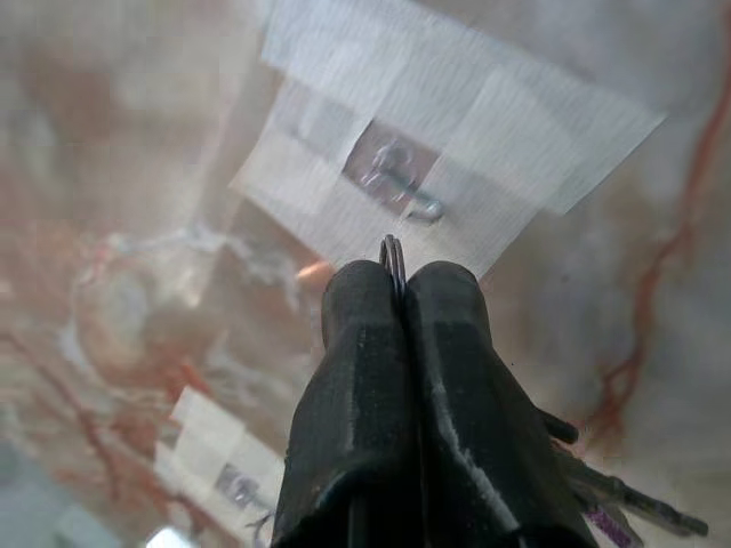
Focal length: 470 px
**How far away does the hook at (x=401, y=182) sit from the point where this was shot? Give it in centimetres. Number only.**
14.8

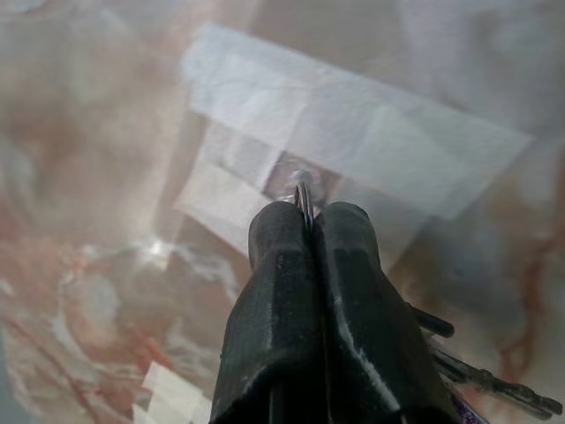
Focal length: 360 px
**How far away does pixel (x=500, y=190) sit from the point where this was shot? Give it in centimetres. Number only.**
10.8

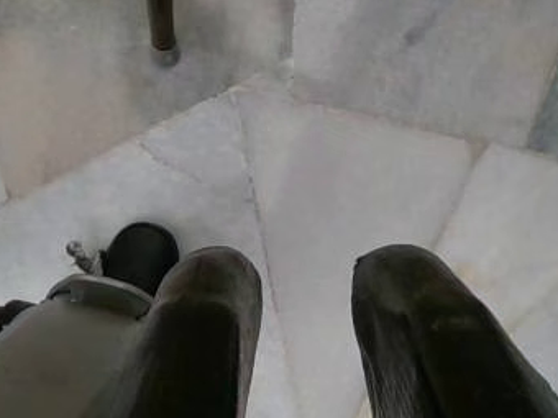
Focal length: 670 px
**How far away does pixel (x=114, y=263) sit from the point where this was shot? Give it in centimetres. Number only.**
61.4

